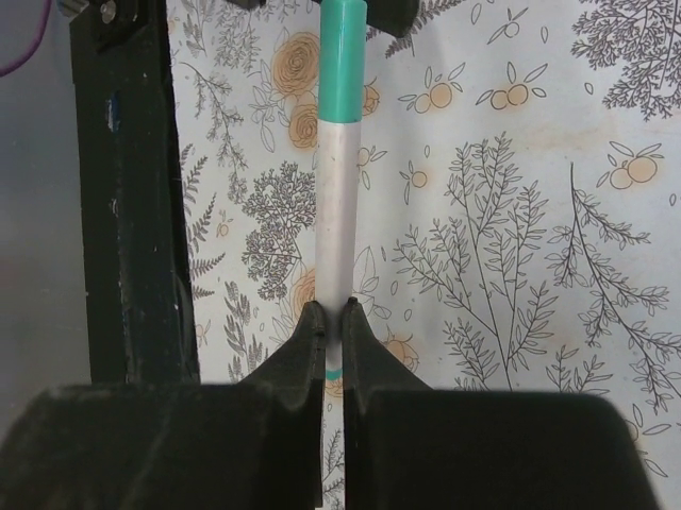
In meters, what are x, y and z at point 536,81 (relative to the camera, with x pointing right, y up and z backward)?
(0.088, 0.080, -0.186)

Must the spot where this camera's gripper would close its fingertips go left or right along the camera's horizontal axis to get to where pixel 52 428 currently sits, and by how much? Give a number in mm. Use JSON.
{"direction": "left", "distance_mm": 22}

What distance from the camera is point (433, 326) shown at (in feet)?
0.678

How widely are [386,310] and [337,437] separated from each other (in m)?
0.078

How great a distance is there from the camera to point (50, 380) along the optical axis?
0.399m

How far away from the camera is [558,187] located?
0.180 m

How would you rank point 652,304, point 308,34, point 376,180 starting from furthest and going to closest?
point 308,34 → point 376,180 → point 652,304

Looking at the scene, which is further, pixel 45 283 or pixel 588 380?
pixel 45 283

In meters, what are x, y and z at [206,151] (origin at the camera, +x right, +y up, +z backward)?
(-0.095, 0.077, -0.295)

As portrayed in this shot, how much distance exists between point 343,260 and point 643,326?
0.124 metres

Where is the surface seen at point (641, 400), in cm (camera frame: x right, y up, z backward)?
(11.8, -5.5, -16.3)

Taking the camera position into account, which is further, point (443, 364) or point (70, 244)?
point (70, 244)

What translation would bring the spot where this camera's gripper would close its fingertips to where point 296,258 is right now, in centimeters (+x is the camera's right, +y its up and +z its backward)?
(-2.5, 2.0, -10.2)

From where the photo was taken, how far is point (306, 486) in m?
0.066

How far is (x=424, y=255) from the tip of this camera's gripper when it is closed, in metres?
0.078

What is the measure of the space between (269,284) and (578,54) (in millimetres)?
198

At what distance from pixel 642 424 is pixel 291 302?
0.178 metres

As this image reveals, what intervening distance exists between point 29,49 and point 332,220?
495mm

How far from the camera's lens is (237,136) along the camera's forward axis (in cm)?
28.0

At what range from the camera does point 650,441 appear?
161 millimetres

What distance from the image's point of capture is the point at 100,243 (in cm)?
36.0

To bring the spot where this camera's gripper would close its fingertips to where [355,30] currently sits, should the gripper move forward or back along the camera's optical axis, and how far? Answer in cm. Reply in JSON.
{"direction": "back", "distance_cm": 4.0}

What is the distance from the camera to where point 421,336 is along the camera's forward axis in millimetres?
210

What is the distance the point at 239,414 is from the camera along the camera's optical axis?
34 mm

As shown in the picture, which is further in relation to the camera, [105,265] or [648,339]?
[105,265]

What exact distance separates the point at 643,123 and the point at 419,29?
4.54 inches

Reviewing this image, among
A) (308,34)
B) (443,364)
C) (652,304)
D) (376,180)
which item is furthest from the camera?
(308,34)
